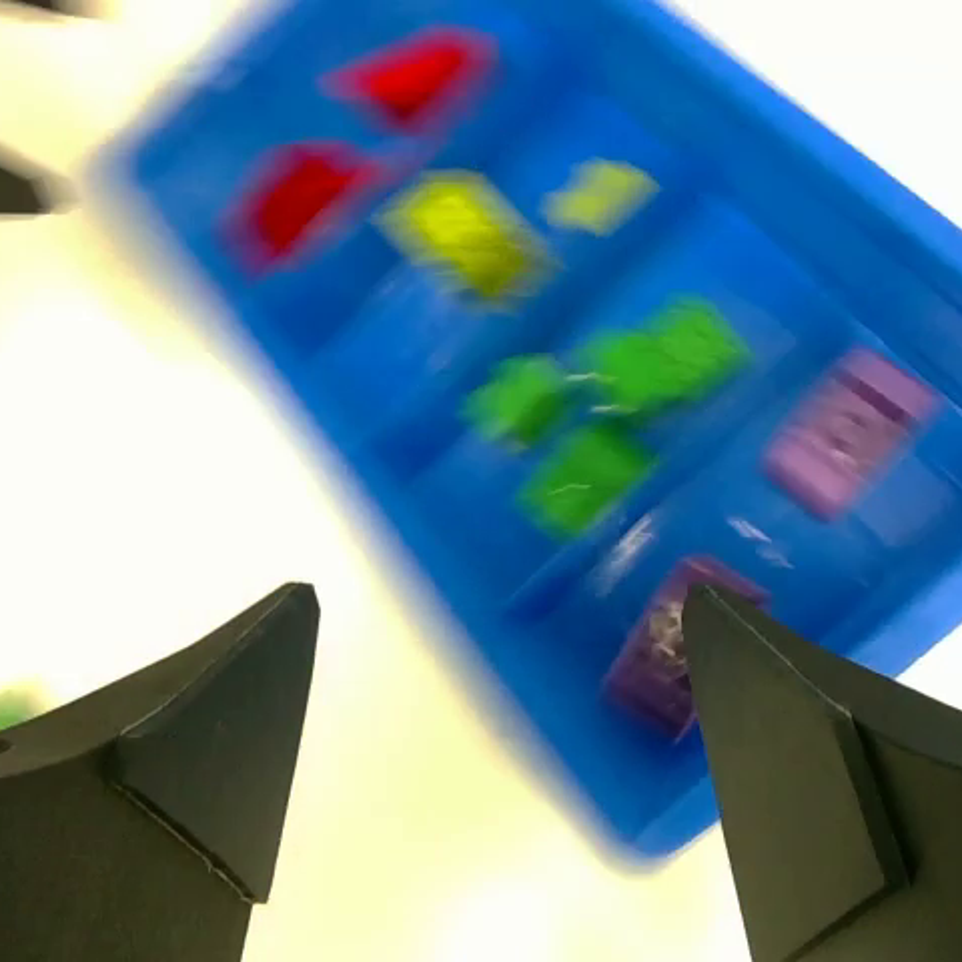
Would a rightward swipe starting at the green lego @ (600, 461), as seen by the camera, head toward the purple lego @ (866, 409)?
yes
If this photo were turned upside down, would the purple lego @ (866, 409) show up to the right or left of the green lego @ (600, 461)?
left
